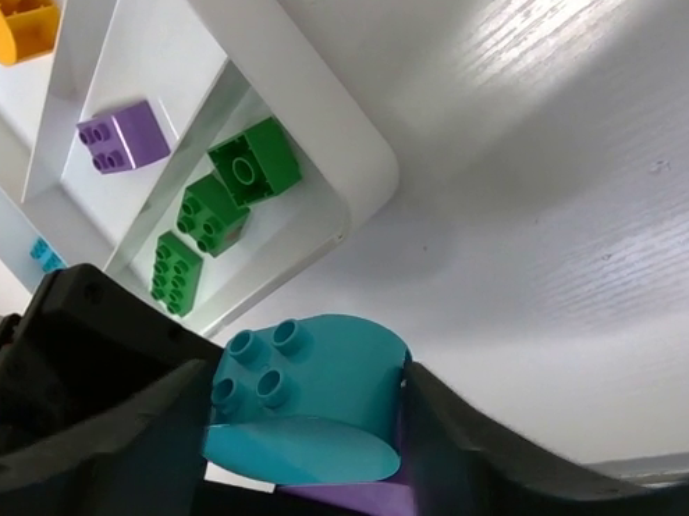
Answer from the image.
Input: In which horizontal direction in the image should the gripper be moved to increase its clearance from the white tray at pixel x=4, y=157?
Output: right
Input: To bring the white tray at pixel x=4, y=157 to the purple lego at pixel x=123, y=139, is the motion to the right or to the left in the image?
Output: right
